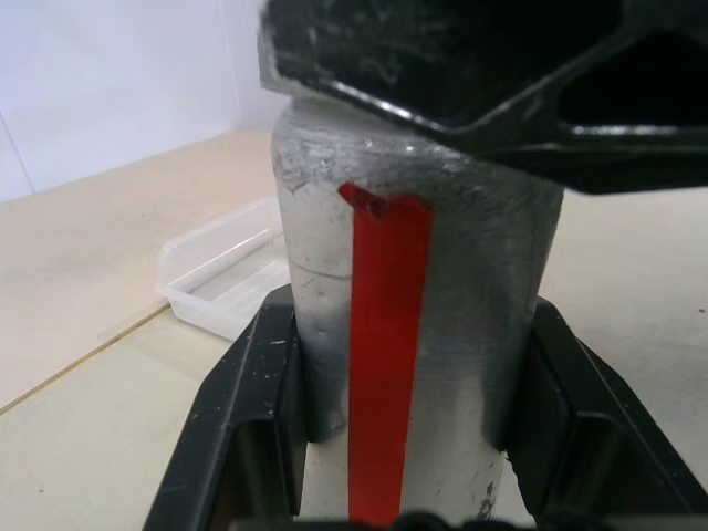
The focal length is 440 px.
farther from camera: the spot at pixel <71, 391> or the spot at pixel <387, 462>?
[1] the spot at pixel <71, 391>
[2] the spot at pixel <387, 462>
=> 1
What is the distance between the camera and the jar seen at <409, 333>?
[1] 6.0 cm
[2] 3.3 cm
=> 1
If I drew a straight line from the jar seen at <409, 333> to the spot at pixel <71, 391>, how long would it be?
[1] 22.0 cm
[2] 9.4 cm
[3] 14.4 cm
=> 1
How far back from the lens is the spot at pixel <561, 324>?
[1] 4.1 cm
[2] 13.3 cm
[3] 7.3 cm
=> 3
